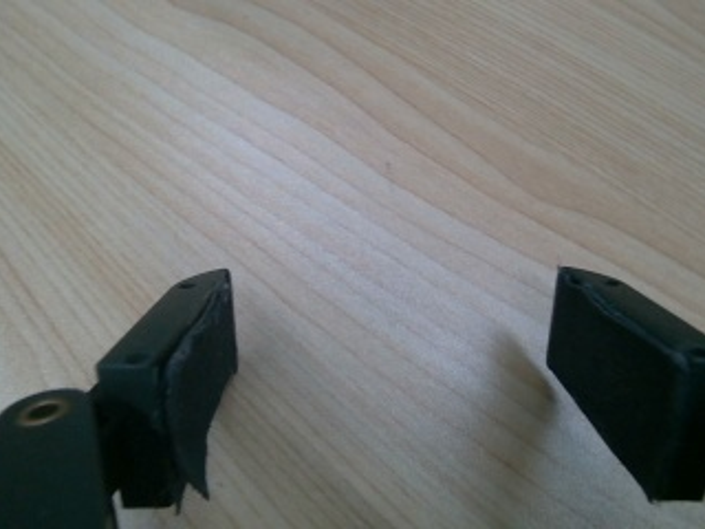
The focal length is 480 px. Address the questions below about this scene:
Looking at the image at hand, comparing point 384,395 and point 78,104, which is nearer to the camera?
point 384,395

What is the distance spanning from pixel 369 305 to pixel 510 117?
76 mm

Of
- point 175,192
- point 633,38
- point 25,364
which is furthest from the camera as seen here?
point 633,38

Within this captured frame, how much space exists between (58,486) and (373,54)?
0.471 feet

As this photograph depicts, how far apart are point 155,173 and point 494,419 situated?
10.4 cm

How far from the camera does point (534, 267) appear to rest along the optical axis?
0.12 metres

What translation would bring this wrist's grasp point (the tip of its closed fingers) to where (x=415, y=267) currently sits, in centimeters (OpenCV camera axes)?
(0.6, -0.6, 0.7)

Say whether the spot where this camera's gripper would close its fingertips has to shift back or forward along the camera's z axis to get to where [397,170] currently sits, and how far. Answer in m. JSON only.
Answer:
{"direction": "forward", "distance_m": 0.021}

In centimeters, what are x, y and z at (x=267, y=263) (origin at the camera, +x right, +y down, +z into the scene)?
(-2.1, 0.0, 11.8)

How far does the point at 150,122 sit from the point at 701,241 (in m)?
0.16

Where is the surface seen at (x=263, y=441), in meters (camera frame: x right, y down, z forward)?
(-0.018, 0.037, 0.099)

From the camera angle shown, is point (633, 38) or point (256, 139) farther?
point (633, 38)

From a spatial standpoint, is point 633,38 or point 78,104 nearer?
point 78,104

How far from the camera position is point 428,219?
12.6 centimetres

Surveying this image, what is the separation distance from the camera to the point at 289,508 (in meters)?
0.09

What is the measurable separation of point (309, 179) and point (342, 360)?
1.99 inches

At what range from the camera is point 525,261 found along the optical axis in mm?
122

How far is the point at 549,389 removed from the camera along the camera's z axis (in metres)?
0.11

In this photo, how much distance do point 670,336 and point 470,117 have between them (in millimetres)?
95

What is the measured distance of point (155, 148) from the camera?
0.430 ft

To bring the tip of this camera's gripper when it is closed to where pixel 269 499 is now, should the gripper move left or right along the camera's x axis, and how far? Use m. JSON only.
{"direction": "left", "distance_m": 0.025}

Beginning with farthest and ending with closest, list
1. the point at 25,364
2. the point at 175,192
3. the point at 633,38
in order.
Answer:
the point at 633,38, the point at 175,192, the point at 25,364

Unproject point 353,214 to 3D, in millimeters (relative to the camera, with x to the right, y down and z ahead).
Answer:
(0, -13, 125)

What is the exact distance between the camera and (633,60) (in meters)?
0.16

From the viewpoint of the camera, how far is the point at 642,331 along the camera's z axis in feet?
0.23

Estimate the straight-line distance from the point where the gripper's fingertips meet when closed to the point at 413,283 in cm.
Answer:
0.8

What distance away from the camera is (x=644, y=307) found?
0.07m
